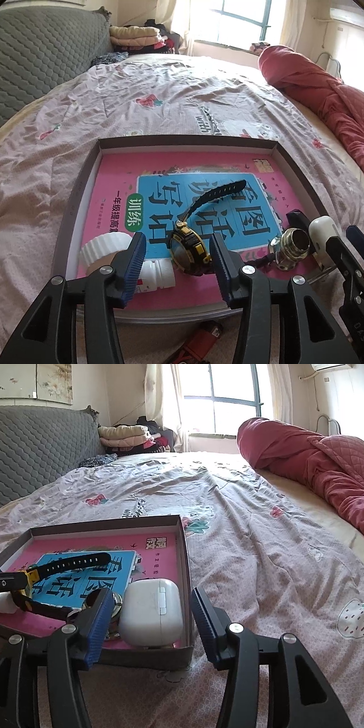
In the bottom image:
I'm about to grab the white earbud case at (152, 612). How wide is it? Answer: 1.7 inches.
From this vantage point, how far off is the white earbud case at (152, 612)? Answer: 4.8 inches.
